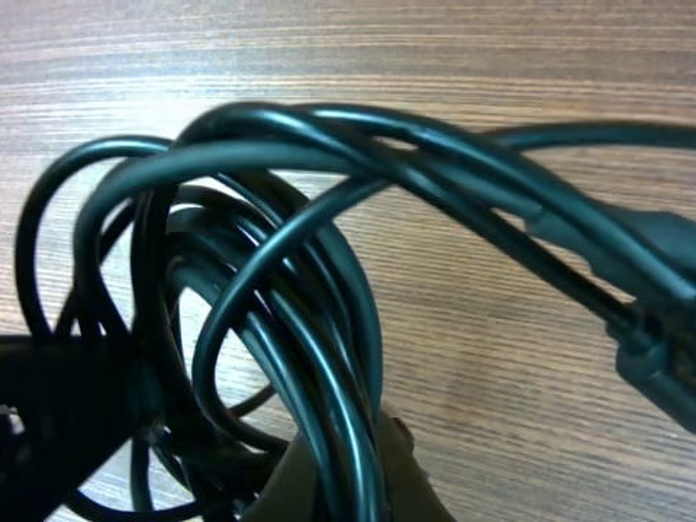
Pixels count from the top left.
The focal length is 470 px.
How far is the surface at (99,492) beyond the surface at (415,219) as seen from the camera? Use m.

about 0.031 metres

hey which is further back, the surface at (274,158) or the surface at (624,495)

the surface at (624,495)

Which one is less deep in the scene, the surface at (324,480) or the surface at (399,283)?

the surface at (324,480)

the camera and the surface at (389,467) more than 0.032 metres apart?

yes

